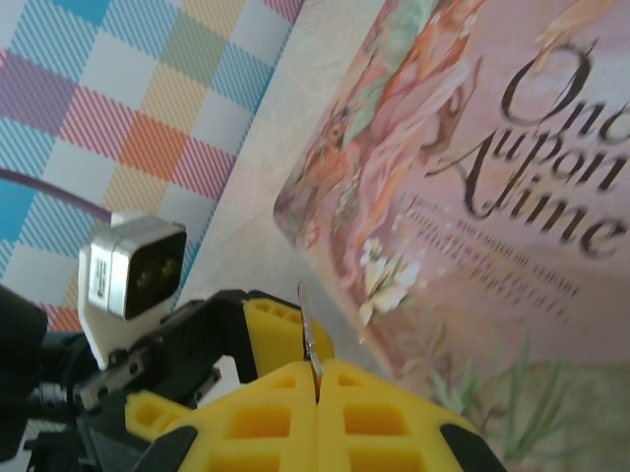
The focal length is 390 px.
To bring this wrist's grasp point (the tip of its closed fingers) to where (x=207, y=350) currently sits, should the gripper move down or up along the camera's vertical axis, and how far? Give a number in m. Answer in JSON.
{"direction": "down", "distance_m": 0.037}

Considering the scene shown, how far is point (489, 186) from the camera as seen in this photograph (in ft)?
0.421

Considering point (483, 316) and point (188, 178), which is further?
point (188, 178)

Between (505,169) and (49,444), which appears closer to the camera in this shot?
(505,169)

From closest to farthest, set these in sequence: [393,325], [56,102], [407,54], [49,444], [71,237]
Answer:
[393,325], [407,54], [49,444], [56,102], [71,237]

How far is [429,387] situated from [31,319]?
0.215m

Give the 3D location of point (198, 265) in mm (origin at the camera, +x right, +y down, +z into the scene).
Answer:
(-184, 45, 635)

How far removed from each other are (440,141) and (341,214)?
60 millimetres

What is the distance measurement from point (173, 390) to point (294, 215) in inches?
4.77

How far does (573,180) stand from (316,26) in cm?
53.1

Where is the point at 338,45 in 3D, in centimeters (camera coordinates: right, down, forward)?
(3.4, -23.3, 46.8)

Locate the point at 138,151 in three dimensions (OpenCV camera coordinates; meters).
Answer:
(-0.287, -0.142, 0.641)

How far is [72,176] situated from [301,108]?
15.24 inches

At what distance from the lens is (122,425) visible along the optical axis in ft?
0.489

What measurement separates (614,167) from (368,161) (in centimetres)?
10.4

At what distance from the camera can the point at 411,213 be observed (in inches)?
6.07

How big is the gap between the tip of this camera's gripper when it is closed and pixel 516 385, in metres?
0.054

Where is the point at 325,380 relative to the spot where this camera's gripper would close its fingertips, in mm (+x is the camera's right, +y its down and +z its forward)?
(2, -6, -13)

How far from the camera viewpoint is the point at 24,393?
218 millimetres

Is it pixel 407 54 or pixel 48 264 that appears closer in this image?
pixel 407 54

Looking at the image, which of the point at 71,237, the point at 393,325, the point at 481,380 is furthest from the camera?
the point at 71,237

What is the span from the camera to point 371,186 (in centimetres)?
18.1

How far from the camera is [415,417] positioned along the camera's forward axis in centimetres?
6.5

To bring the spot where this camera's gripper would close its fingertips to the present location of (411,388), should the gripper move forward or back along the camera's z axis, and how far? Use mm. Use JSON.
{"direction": "forward", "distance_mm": 35}

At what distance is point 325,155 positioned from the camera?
0.730ft

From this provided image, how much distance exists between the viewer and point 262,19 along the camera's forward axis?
2.225 feet

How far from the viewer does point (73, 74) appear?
57.3cm
